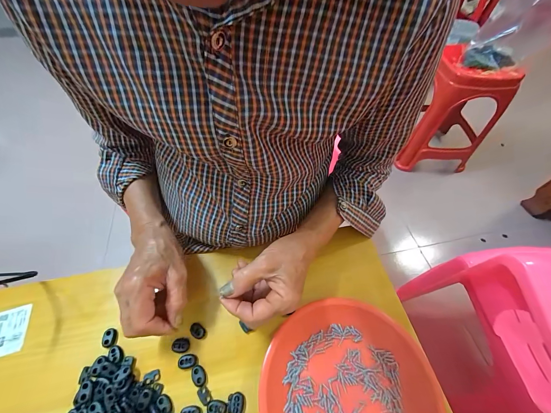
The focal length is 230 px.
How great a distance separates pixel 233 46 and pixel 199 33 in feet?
0.080

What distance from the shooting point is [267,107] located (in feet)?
0.646

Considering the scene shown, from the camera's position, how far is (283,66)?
189mm

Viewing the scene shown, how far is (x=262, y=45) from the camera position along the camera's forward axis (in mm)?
175

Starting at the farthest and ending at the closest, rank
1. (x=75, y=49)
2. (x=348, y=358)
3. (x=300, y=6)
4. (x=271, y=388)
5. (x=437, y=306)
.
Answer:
(x=437, y=306), (x=348, y=358), (x=271, y=388), (x=75, y=49), (x=300, y=6)

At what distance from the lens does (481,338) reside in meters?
0.710

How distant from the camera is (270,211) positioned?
1.029 ft

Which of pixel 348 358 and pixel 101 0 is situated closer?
pixel 101 0

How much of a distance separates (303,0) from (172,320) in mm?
329

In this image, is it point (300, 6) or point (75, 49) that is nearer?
point (300, 6)

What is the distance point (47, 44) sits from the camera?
0.180 metres

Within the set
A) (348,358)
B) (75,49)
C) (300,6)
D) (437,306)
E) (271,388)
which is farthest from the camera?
(437,306)

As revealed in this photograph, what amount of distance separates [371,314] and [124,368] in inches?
12.23

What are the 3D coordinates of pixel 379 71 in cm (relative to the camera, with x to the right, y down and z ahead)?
(8.7, -11.4, 19.8)

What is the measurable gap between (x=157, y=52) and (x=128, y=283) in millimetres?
227

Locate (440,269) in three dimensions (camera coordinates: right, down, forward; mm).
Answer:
(426, 163, 605)

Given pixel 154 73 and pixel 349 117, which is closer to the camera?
pixel 154 73

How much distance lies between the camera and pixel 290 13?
6.31 inches

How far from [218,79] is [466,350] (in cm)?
103.9

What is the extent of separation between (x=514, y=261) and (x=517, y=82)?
783mm

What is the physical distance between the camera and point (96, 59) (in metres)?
0.189

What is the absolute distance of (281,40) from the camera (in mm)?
174

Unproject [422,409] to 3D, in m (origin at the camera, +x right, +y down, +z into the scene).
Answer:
(0.160, 0.221, 0.256)
